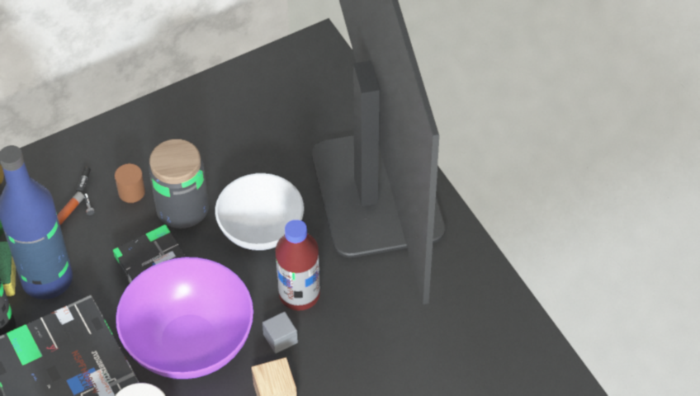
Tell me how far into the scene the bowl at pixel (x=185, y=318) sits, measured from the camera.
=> 2.3 m
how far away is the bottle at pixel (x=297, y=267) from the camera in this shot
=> 2.2 m
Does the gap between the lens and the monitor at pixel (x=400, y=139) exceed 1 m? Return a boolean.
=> True
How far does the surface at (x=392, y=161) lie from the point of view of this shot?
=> 2.2 m
